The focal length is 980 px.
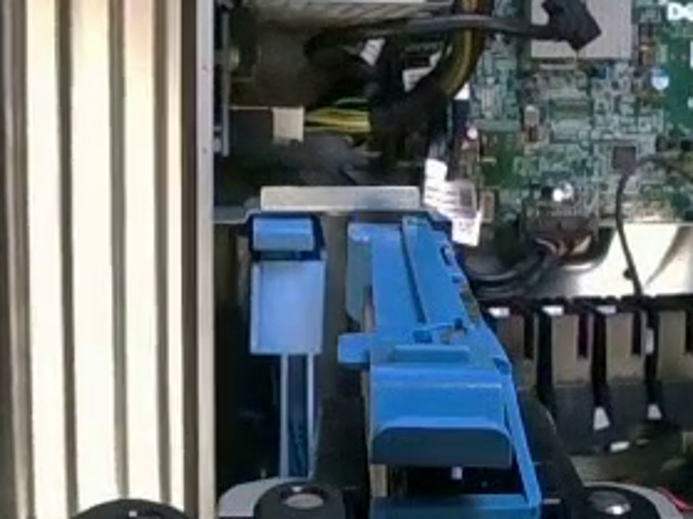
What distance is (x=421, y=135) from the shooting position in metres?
0.362

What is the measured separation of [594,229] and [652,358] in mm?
81

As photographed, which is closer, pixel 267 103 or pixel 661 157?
pixel 267 103

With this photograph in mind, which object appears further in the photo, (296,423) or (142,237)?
(142,237)

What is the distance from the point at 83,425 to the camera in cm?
43.5

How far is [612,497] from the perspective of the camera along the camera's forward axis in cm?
11.5

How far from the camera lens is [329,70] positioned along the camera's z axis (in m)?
0.394

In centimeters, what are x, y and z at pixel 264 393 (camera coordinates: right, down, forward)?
(-2.6, 4.2, 31.6)

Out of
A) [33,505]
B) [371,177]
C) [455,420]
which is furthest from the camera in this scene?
[33,505]

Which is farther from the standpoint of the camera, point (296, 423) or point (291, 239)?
point (296, 423)

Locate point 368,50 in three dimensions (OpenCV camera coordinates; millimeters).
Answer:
(9, -88, 405)

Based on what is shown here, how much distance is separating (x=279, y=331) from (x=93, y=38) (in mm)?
192

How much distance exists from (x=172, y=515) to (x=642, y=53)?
0.362 metres

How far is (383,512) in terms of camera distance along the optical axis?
0.119m

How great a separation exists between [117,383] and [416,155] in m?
0.171

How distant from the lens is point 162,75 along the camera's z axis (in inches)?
16.18

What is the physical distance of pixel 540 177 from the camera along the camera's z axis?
42.3cm

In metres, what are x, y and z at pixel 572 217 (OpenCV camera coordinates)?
(0.099, -0.019, 0.426)

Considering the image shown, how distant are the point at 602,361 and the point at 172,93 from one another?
0.675 ft

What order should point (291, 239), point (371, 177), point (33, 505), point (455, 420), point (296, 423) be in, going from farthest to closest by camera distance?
1. point (33, 505)
2. point (371, 177)
3. point (296, 423)
4. point (291, 239)
5. point (455, 420)

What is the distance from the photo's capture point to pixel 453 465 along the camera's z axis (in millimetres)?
120

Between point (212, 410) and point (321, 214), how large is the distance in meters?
0.061

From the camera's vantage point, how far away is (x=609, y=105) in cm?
42.1
